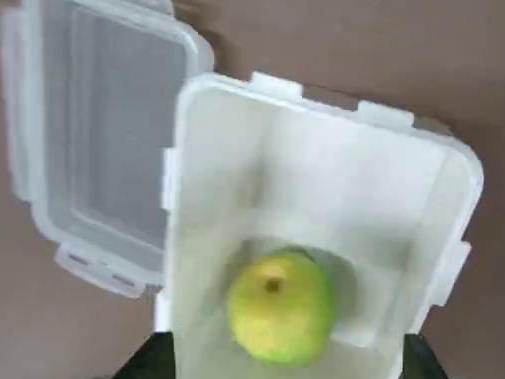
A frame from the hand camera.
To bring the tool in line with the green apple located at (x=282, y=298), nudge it left.
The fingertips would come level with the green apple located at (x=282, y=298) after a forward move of 111 mm.
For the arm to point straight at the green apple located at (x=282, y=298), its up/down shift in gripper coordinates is 22 mm down.
